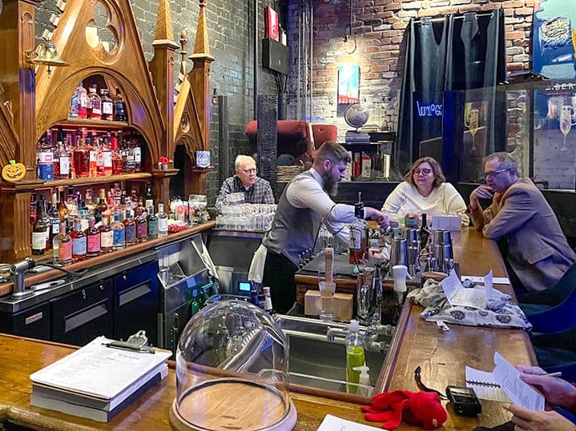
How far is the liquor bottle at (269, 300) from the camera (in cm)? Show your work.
Edge pixels: (264, 286), (270, 314)
True size: about 13.4 cm
Size in pixels = sqrt((270 - 264)^2 + (314 - 286)^2) = 29 px
Focal length: about 540 px
Distance from the camera = focal length * true size / size in pixels = 540 * 13.4 / 29 = 249.5 cm
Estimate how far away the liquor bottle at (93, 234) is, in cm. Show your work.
Edge pixels: (92, 218), (94, 254)
True size: about 23.7 cm
Size in pixels = sqrt((94 - 92)^2 + (254 - 218)^2) = 36 px
Distance from the camera = focal length * true size / size in pixels = 540 * 23.7 / 36 = 355.5 cm
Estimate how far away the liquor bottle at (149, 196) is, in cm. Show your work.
Edge pixels: (148, 182), (149, 214)
True size: about 27.0 cm
Size in pixels = sqrt((149 - 148)^2 + (214 - 182)^2) = 32 px
Distance from the camera = focal length * true size / size in pixels = 540 * 27.0 / 32 = 455.6 cm
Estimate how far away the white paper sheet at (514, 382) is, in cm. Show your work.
Edge pixels: (493, 358), (544, 410)
True size: about 17.6 cm
Size in pixels = sqrt((544 - 493)^2 + (410 - 358)^2) = 73 px
Distance from the camera = focal length * true size / size in pixels = 540 * 17.6 / 73 = 130.2 cm
